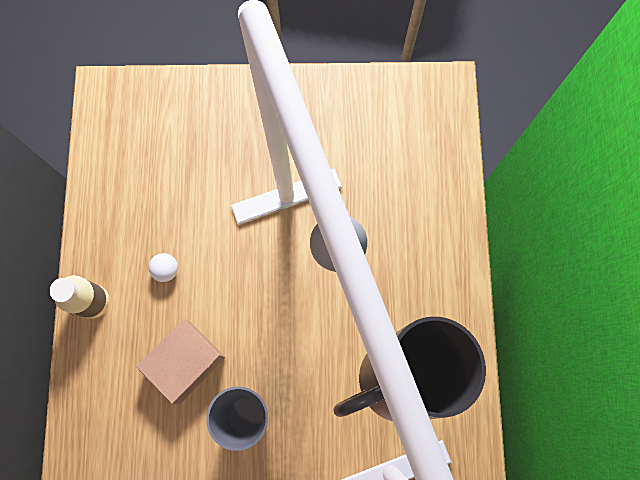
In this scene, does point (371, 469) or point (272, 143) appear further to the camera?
point (371, 469)

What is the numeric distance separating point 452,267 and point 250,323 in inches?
11.69

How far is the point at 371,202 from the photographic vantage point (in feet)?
3.056

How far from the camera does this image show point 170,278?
88.3 cm

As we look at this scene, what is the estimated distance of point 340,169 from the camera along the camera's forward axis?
94.3 cm

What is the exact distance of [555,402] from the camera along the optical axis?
44.35 inches

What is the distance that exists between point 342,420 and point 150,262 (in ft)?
1.115

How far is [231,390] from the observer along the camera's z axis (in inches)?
30.82

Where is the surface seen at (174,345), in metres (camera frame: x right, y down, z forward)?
(-0.190, 0.138, 0.834)

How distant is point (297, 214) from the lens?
3.043ft

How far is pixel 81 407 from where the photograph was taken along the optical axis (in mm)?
866

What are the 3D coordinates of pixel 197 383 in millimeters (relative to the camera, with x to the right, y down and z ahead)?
(-164, 192, 855)

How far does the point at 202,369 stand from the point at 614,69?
69.5 centimetres

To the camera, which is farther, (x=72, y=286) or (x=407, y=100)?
(x=407, y=100)

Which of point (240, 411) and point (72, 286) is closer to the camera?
point (72, 286)

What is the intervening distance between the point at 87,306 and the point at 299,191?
32.8 cm

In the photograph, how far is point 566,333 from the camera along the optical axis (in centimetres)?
107.2
